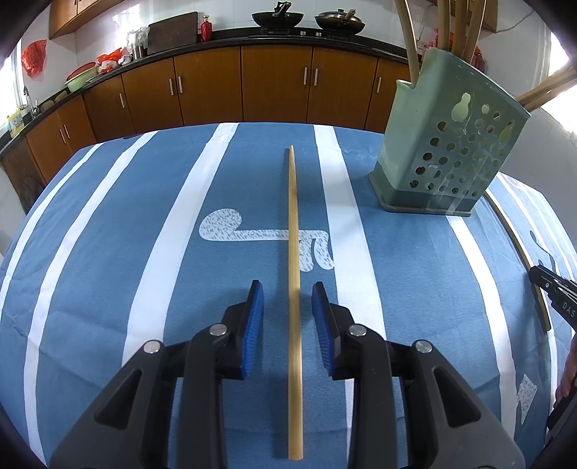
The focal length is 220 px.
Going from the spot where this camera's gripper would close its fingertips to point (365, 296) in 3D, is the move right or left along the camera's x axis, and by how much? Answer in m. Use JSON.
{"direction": "right", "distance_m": 0.050}

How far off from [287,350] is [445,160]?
182 millimetres

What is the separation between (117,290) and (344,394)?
0.161m

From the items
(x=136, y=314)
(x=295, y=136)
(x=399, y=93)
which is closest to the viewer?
(x=136, y=314)

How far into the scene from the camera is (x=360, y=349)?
0.065m

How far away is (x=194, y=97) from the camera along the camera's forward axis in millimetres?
1022

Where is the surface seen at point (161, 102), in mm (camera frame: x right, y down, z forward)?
(-766, -805, 997)

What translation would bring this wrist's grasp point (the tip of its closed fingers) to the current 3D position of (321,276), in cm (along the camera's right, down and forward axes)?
(2.2, -0.8, 1.0)

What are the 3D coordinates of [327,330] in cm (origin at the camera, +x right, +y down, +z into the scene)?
(1.5, 3.6, 7.7)

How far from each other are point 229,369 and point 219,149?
0.234 metres

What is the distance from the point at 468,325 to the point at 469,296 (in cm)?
2.7

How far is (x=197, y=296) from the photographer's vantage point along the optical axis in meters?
0.126

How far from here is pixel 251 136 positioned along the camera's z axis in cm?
25.5

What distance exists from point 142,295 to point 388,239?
0.187m

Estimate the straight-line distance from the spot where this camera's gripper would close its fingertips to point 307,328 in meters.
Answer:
0.024

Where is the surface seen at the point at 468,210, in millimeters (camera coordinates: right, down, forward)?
(204, -28, 189)

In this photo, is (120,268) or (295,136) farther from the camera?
(295,136)

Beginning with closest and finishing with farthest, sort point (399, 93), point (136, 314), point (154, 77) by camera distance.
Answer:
point (136, 314)
point (399, 93)
point (154, 77)

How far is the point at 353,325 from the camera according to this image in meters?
0.077

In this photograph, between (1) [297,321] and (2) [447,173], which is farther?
(2) [447,173]

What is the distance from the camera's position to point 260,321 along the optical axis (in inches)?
4.44

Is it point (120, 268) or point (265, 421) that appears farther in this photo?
point (120, 268)

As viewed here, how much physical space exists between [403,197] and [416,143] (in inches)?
2.15

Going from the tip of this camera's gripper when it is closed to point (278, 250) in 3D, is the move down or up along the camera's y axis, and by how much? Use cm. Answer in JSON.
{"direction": "up", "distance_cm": 2.5}

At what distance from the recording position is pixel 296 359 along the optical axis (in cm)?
10.5

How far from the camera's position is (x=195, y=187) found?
7.51 inches

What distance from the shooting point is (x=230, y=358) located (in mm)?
64
